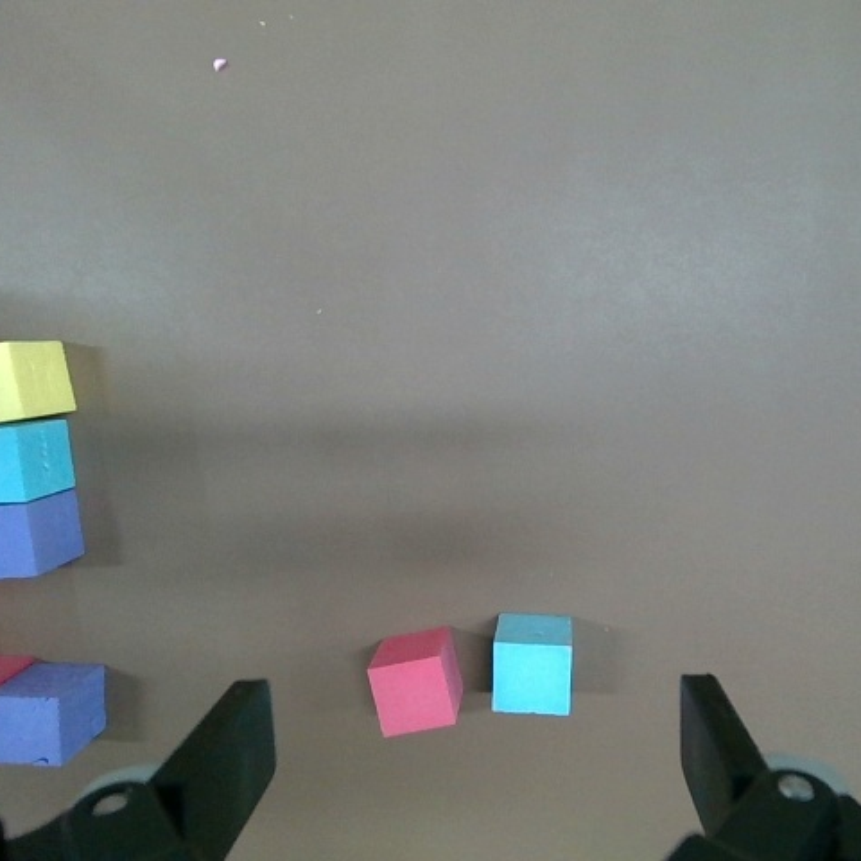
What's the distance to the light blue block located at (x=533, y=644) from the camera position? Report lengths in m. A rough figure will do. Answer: 0.54 metres.
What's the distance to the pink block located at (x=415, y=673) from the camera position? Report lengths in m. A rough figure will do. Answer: 0.54 metres.
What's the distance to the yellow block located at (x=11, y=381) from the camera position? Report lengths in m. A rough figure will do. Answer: 0.52 metres.
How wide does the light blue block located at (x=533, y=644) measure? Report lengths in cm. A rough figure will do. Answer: 6 centimetres.
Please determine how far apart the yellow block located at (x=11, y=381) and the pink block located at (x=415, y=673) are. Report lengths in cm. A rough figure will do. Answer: 38 centimetres.
